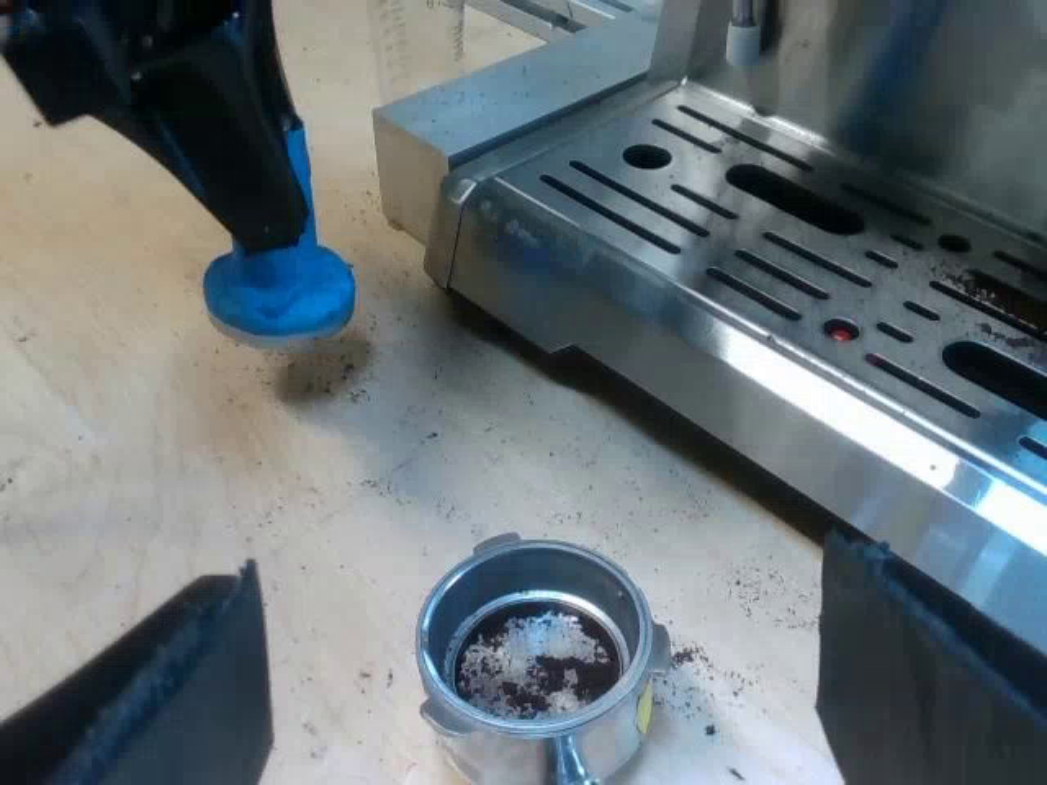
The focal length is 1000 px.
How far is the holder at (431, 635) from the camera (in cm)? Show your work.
Actual span ≈ 5.7 cm
Edges: (417, 659), (655, 659)
Span in pixels = 655 - 417 = 238 px
Distance from the camera = focal length · actual span / span in pixels = 1000 · 5.7 / 238 = 23.9 cm
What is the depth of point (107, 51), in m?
0.231
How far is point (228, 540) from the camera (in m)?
0.317
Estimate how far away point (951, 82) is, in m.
0.349
